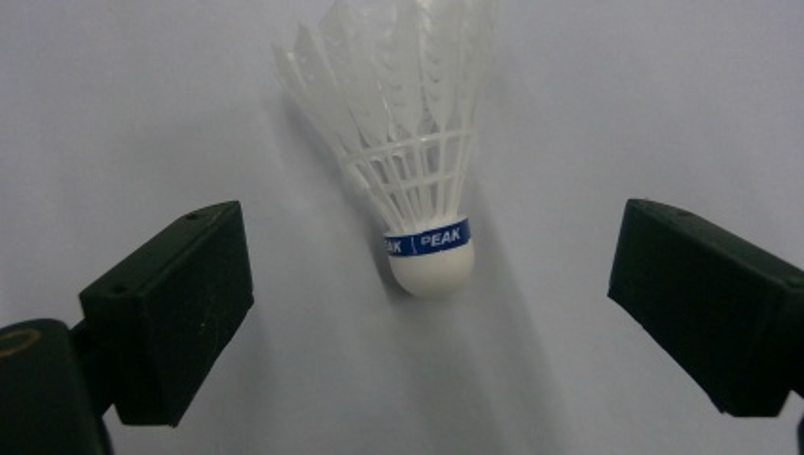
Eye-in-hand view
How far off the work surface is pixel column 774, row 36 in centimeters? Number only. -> 0.0
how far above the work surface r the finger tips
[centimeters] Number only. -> 2.8
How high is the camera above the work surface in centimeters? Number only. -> 13.9
